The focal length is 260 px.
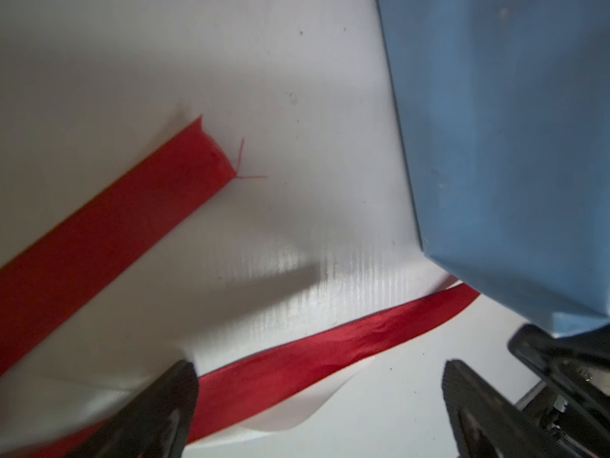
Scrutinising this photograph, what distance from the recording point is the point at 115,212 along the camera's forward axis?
78 millimetres

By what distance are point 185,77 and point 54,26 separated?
28mm

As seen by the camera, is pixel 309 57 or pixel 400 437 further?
pixel 400 437

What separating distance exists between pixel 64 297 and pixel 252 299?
0.06 m

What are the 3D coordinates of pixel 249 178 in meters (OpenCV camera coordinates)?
(-0.020, -0.017, 0.093)

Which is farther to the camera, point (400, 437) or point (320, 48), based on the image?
point (400, 437)

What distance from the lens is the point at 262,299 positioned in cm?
10.6

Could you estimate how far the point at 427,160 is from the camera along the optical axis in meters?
0.11

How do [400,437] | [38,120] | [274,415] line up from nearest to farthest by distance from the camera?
[38,120] → [274,415] → [400,437]

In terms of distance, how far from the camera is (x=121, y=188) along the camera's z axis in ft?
0.25

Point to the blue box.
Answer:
[528, 158]

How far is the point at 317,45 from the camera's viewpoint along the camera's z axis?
3.61 inches

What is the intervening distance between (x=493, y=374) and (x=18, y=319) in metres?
0.32

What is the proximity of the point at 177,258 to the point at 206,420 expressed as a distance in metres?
0.06

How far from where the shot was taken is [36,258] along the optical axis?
0.07 meters

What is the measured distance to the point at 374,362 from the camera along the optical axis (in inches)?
5.81

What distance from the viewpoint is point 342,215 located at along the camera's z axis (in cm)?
11.4

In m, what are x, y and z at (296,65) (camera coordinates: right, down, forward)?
(-0.003, -0.054, 0.090)

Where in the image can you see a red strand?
[310,357]
